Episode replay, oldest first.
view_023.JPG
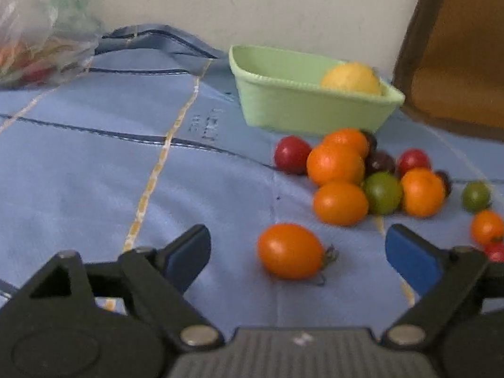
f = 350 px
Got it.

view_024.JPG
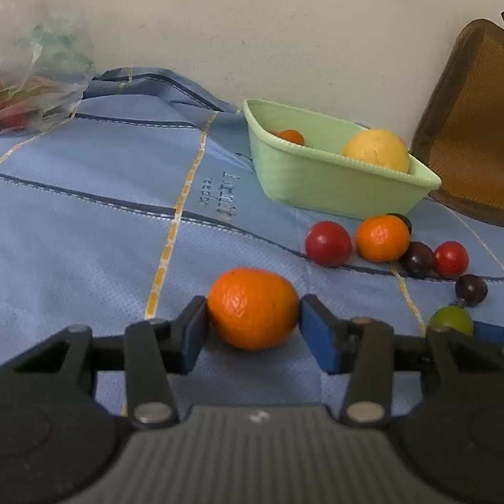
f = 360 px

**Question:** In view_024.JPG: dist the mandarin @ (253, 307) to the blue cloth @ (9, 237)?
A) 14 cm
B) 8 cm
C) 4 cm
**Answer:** A

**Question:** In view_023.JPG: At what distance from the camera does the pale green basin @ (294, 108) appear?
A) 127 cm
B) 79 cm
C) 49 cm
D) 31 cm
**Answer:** D

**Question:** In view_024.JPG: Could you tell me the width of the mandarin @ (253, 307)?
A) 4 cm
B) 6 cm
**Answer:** A

